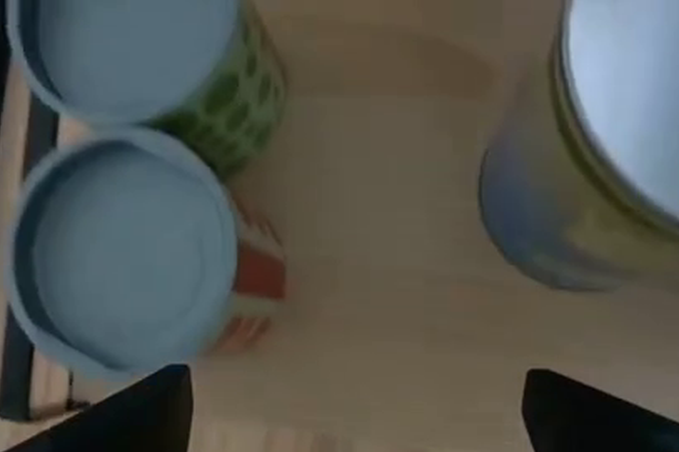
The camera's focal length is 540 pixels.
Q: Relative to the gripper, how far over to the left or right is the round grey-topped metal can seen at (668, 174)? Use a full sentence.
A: The sideways correction needed to align the end effector with the round grey-topped metal can seen at (668, 174) is 4.3 centimetres right.
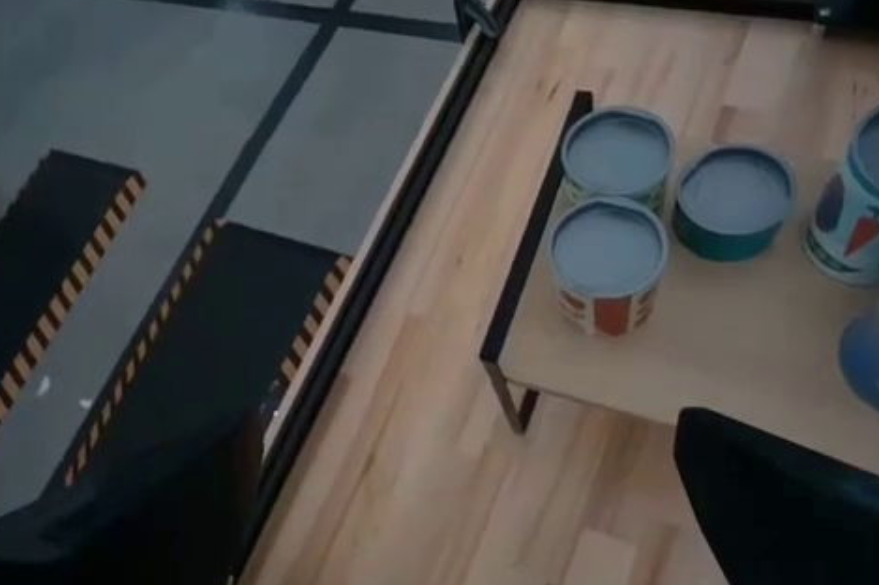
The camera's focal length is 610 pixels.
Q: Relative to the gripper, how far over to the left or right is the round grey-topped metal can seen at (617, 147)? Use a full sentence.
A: The sideways correction needed to align the end effector with the round grey-topped metal can seen at (617, 147) is 10.3 centimetres right.
